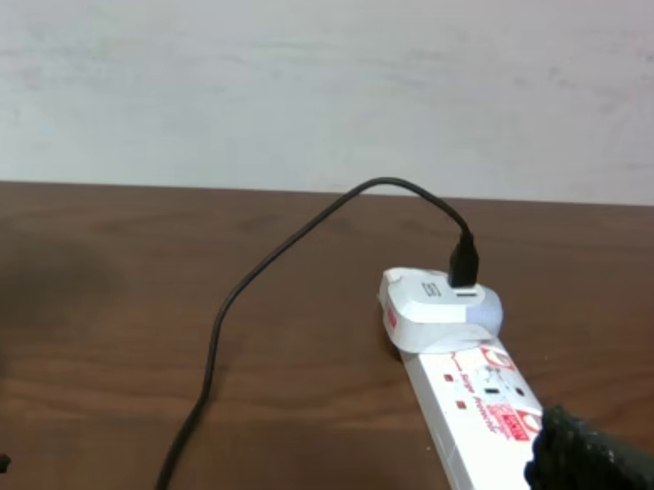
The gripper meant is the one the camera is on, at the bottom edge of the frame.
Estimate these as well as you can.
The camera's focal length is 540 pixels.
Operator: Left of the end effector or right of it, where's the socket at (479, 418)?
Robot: right
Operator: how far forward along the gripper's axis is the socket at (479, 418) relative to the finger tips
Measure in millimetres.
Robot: 161
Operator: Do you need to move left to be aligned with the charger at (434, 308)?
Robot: no
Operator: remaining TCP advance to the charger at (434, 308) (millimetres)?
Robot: 221
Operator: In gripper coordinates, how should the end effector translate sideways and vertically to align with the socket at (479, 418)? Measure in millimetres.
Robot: 123 to the right, 120 down
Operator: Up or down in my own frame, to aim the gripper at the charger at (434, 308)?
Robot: down
